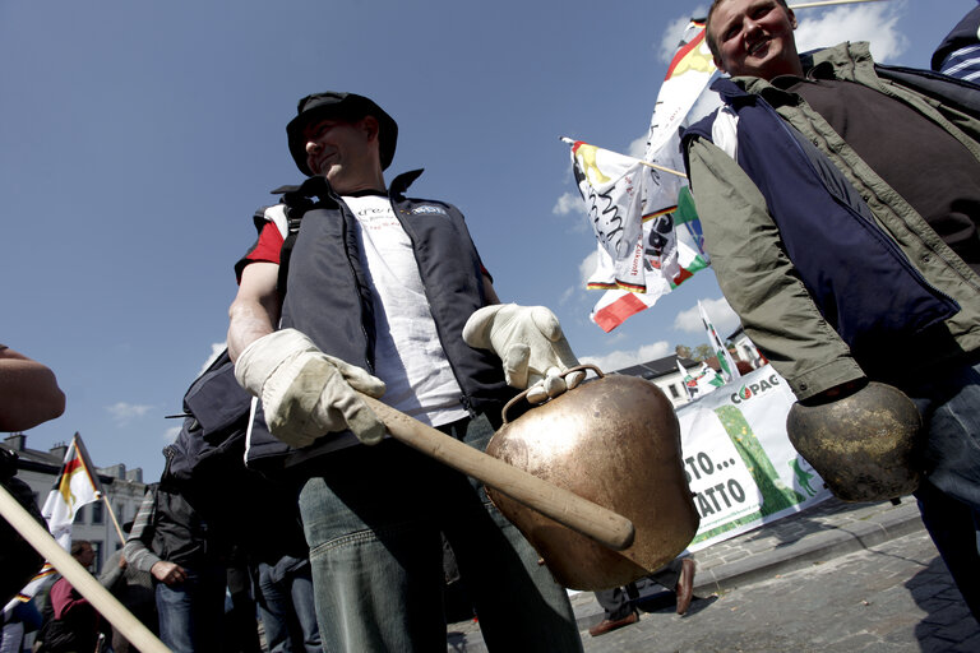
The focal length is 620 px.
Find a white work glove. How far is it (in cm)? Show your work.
Pixel: (308, 389)
Edge pixels: (241, 355), (383, 430)
Size in the image = sqrt((383 - 241)^2 + (430 - 355)^2) = 161 px
Actual size ≈ 23.3 cm
Distance from the camera = focal length * actual size / size in the image = 620 * 23.3 / 161 = 89.7 cm
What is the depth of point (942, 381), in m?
1.019
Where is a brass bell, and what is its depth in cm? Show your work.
Pixel: (606, 473)
Edge pixels: (576, 369), (634, 578)
Size in the image = sqrt((634 - 576)^2 + (578 - 369)^2) = 217 px
Actual size ≈ 29.8 cm
Distance from the camera = focal length * actual size / size in the image = 620 * 29.8 / 217 = 85.1 cm
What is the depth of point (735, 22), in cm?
150.5
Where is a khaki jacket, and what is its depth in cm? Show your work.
Pixel: (771, 265)
Edge pixels: (809, 396), (837, 46)
Size in the image = sqrt((837 - 809)^2 + (396 - 46)^2) = 351 px
Actual size ≈ 65.6 cm
Distance from the camera = focal length * actual size / size in the image = 620 * 65.6 / 351 = 115.9 cm
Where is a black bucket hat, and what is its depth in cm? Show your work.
Pixel: (340, 111)
Edge pixels: (286, 125), (397, 124)
Size in the image = sqrt((397 - 286)^2 + (125 - 124)^2) = 111 px
Actual size ≈ 25.0 cm
Distance from the camera = focal length * actual size / size in the image = 620 * 25.0 / 111 = 139.6 cm
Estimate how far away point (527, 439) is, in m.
0.872
